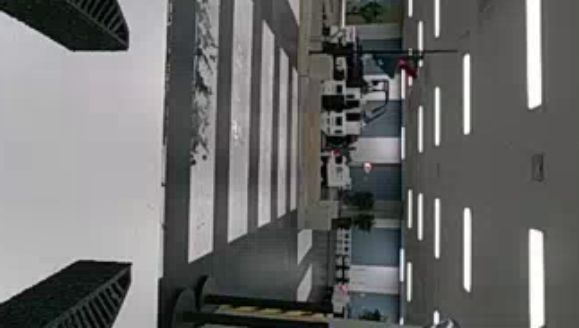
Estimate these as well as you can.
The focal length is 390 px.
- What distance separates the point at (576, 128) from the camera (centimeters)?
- I'd say 309.5 cm.
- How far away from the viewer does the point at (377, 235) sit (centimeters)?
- About 1463.6 cm from the camera.
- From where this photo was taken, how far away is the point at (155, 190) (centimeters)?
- Approximately 58.7 cm.
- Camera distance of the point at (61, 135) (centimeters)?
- It's about 39.8 cm away.
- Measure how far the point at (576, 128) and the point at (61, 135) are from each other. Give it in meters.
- 3.669 m or so.
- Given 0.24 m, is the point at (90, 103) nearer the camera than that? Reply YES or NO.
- NO
